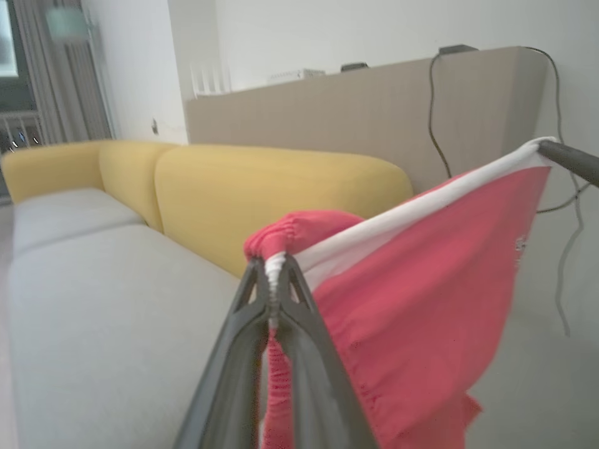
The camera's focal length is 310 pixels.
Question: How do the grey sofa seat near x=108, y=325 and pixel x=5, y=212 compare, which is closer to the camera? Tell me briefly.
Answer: It's the grey sofa seat near x=108, y=325.

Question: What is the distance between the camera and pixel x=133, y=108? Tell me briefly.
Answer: Around 7.6ft.

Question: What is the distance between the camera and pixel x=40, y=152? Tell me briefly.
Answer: Around 6.9ft.

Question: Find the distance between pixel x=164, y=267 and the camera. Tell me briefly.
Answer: It's roughly 3.0ft from the lens.

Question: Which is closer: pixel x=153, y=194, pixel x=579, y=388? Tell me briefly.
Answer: Pixel x=579, y=388 is closest.

